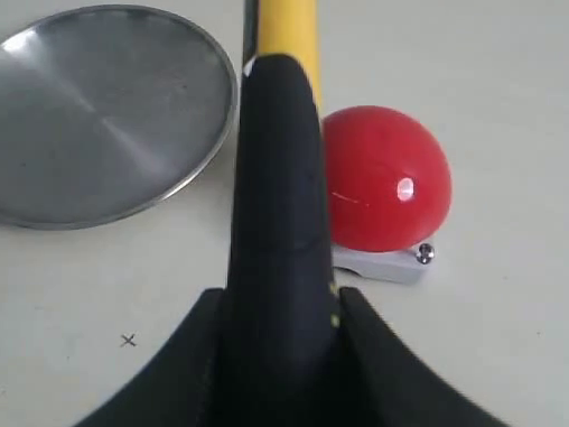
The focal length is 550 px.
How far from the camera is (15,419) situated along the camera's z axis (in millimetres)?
282

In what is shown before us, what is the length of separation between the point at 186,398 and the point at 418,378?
0.109 ft

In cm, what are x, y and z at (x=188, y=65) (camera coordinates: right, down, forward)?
(-7.0, -10.8, 39.4)

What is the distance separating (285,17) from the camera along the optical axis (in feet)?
0.385

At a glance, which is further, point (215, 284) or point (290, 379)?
point (215, 284)

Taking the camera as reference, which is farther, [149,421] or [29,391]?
[29,391]

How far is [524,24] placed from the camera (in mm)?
430

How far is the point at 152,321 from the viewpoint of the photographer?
0.307 metres

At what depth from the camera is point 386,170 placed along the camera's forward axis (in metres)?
0.270

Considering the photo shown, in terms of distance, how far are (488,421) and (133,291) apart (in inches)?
10.57

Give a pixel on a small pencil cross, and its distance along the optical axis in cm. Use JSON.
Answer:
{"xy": [128, 341], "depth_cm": 30.2}

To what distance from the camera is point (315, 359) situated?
87 mm

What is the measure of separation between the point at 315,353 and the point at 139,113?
324 millimetres

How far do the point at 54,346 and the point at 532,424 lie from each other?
0.246m

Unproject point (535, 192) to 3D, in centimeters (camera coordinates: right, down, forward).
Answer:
(15.7, -1.4, 34.9)

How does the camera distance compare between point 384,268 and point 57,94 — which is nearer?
point 384,268

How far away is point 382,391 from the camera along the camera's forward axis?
0.079m

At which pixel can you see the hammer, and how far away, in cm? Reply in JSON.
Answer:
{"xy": [282, 94], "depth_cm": 10.8}

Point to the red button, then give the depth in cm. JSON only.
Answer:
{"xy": [386, 178], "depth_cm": 27.0}

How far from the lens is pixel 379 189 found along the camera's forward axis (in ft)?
0.886
